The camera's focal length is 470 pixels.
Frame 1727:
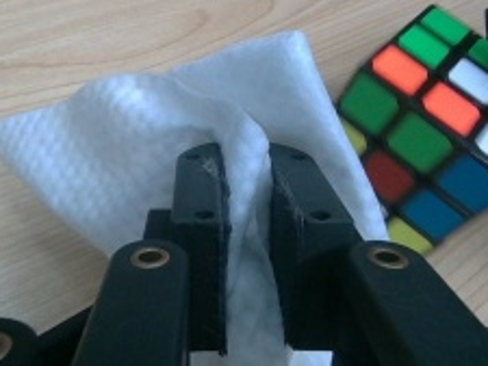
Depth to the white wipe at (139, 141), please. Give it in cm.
~9.7 cm.

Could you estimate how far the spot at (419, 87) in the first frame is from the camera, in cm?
~14.6 cm.

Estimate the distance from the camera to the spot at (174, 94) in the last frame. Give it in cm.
~9.5 cm.

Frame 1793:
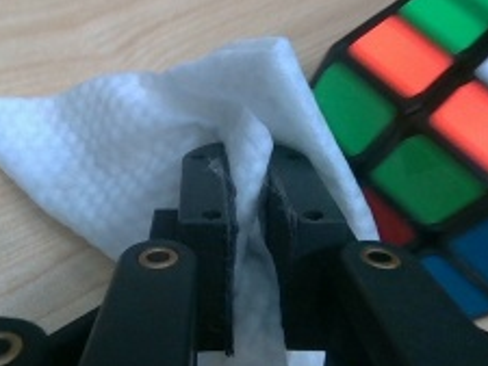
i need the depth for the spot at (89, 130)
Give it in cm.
~10.0 cm.

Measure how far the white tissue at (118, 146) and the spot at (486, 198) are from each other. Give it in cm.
~6.9 cm.

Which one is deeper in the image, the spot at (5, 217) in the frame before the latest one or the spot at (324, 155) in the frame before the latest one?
The spot at (5, 217) in the frame before the latest one.

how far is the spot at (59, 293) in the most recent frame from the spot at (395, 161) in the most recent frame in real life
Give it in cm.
~7.6 cm.

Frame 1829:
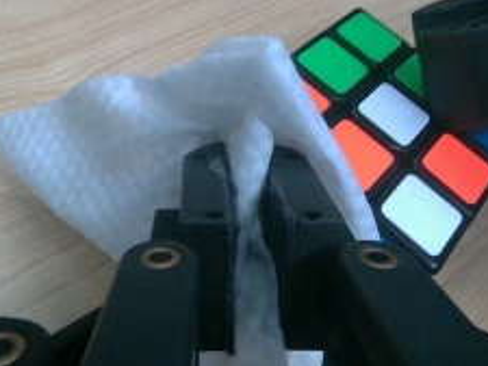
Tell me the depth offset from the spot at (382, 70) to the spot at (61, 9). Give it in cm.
~5.6 cm.

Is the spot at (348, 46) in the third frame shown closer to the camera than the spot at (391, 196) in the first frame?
Yep.

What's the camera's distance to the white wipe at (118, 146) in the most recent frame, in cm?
~9.7 cm.

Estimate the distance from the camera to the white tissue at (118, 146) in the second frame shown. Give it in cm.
~9.7 cm.

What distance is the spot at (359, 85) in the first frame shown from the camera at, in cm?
~15.1 cm.

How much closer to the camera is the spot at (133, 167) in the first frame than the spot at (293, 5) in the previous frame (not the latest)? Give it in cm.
7.5 cm.

